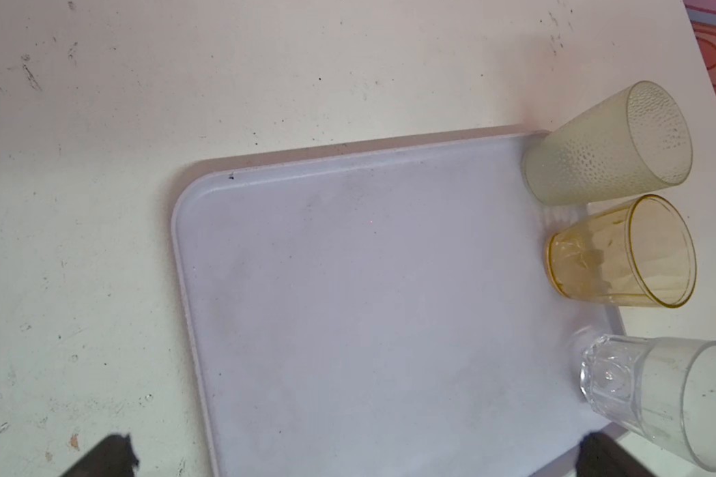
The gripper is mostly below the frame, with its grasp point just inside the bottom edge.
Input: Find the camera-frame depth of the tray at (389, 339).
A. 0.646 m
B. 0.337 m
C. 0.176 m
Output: B.
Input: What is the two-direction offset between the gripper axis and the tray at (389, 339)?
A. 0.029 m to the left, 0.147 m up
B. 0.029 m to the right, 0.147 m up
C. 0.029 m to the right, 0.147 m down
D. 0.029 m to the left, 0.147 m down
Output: C.
